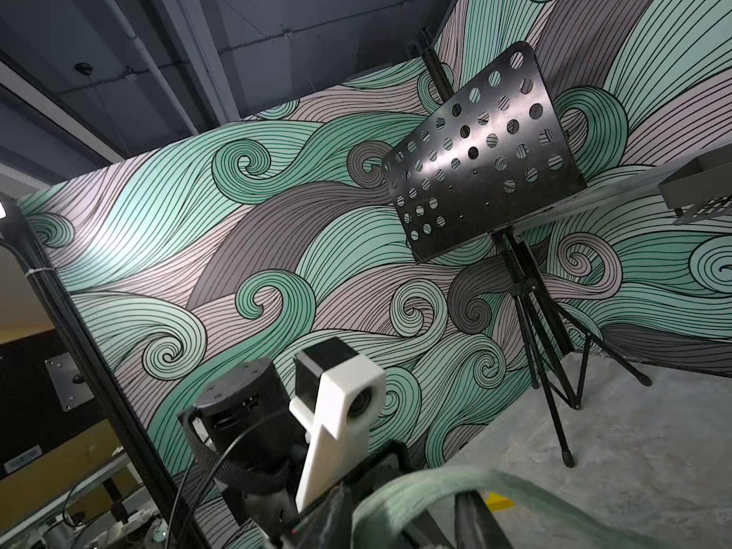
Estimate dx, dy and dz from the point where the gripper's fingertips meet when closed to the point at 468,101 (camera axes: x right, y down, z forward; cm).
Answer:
(18.3, -35.3, 46.2)

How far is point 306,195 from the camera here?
796 mm

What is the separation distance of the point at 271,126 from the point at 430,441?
0.862 m

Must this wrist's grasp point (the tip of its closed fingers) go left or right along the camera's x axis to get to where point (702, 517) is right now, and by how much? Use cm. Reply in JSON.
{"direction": "right", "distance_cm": 43.2}

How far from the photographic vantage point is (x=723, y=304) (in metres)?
0.515

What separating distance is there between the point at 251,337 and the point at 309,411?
61.9 cm

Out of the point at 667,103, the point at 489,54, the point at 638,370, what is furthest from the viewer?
the point at 489,54

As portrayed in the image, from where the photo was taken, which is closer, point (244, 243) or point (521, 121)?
point (521, 121)

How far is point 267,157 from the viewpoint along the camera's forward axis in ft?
2.575

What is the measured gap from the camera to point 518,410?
73.9 centimetres

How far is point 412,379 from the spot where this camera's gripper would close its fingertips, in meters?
0.754

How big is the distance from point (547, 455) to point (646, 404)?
0.683 ft

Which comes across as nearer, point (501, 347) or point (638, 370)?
point (638, 370)

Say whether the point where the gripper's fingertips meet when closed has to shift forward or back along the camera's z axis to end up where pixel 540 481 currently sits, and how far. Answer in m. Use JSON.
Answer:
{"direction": "forward", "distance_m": 0.441}

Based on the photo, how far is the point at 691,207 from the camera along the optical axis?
0.405 meters

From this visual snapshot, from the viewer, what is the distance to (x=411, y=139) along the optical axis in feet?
2.326

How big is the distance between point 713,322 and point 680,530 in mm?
393

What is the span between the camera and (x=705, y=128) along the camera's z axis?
1.469ft

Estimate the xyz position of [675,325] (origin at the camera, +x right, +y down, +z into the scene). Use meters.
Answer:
(0.671, 0.103, 0.601)

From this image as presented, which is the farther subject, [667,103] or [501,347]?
[501,347]

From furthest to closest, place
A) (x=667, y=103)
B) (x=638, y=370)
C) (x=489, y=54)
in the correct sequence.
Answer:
1. (x=489, y=54)
2. (x=638, y=370)
3. (x=667, y=103)

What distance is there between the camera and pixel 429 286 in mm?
827

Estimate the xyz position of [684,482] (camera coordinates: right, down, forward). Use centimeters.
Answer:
(46.5, 28.4, 40.4)

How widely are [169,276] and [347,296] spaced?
39.9cm

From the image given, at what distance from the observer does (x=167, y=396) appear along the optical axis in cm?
73.3

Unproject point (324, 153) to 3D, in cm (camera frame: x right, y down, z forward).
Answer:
(-10.2, -29.1, 80.9)

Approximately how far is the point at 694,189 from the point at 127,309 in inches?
41.26
